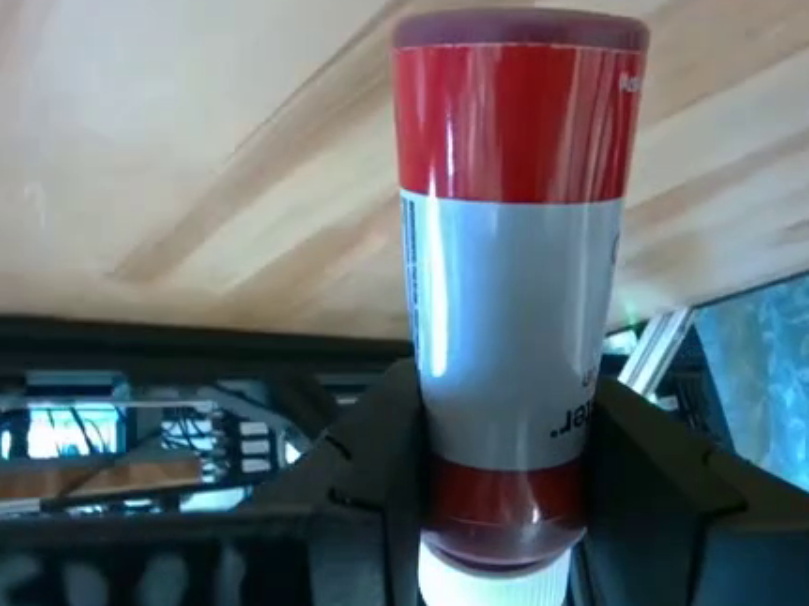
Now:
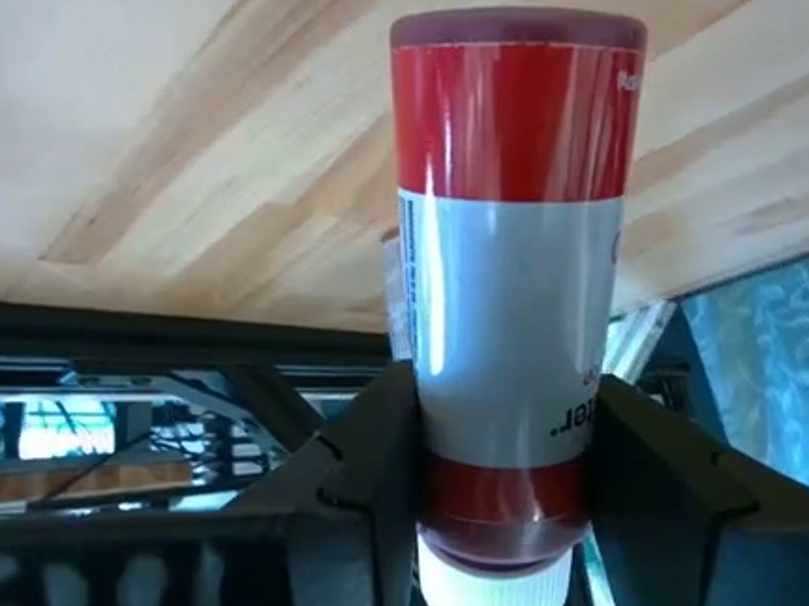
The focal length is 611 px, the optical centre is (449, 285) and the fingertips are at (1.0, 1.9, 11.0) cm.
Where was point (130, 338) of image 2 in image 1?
[181, 351]
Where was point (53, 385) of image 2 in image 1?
[104, 396]
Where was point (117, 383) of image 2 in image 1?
[164, 395]
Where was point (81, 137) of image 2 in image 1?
[164, 169]
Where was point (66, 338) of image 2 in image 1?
[123, 353]
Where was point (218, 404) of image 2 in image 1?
[258, 412]
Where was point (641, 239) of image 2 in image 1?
[671, 252]
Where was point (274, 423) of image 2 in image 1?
[315, 431]
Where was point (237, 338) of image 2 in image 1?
[280, 349]
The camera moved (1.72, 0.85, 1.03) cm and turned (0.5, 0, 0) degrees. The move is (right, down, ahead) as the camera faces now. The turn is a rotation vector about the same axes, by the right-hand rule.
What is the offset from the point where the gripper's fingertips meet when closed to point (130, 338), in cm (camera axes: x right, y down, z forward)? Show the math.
Same point in image 1: (181, 351)
Lens distortion: small
Corrected for the turn = (181, 351) rotated by (-0.5, 0, 0) degrees = (181, 356)
Disparity in x = 181 - 130 = 51 px
Pixels from centre = 181 - 449 = -268 px
Depth = (focal length * move right - pixels from centre * move ahead) / disparity = (611 * 1.72 - (-268) * 1.03) / 51 = (1050.92 - (-276.04)) / 51 = 1326.96 / 51 = 26.0 cm
Right of the camera ≈ -13.7 cm
Down from the camera ≈ 2.3 cm
From the fingertips = (right, down, depth) - fingertips = (-13.7, 2.3, 26.0) - (1.0, 1.9, 11.0) = (-14.7, 0.4, 15.0) cm
Is that point where the fingertips would close? no
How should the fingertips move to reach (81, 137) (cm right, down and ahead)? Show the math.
Same point in image 1: (164, 169)
Lens distortion: small
Corrected for the turn = (164, 169) rotated by (-0.5, 0, 0) degrees = (164, 175)
Disparity in x = 164 - 81 = 83 px
Pixels from centre = 164 - 449 = -285 px
Depth = (focal length * move right - pixels from centre * move ahead) / disparity = (611 * 1.72 - (-285) * 1.03) / 83 = (1050.92 - (-293.55)) / 83 = 1344.47 / 83 = 16.2 cm
Right of the camera = (x - centre x) * depth / focal length = (81 - 449) * 16.2 / 611 = -9.8 cm
Down from the camera = (y - centre y) * depth / focal length = (137 - 285) * 16.2 / 611 = -3.9 cm
From the fingertips = (right, down, depth) - fingertips = (-9.8, -3.9, 16.2) - (1.0, 1.9, 11.0) = (-10.8, -5.8, 5.2) cm
Is that point where the fingertips would close? no
